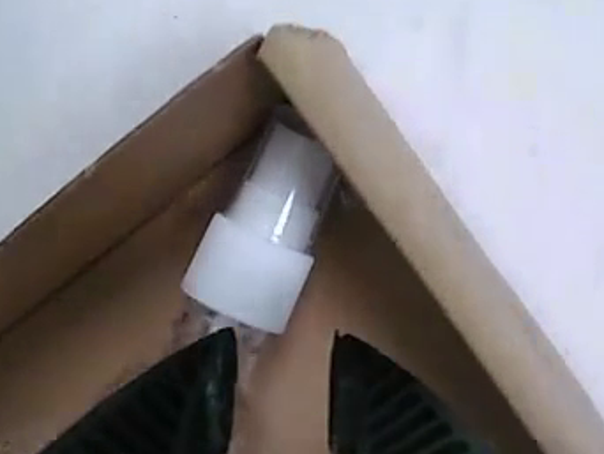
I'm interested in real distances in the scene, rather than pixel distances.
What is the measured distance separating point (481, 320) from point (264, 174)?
0.06 metres

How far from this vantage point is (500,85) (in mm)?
167

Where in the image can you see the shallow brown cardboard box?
(424, 200)

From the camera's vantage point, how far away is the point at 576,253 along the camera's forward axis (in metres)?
0.17

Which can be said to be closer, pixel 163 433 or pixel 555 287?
pixel 163 433

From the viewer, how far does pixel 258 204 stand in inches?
6.36

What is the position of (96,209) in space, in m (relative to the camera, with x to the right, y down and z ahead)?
(-0.040, -0.003, 0.156)

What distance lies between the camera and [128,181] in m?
0.15

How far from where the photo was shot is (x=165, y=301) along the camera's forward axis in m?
0.19

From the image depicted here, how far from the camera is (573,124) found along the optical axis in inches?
6.49

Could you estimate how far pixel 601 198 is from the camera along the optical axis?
0.17 meters

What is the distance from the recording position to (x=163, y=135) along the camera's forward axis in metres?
0.14

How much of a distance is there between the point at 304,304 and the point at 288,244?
2.5 cm

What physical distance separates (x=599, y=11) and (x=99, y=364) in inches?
5.44

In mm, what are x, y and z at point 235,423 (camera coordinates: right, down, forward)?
(-16, 48, 193)

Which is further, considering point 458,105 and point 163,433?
point 458,105
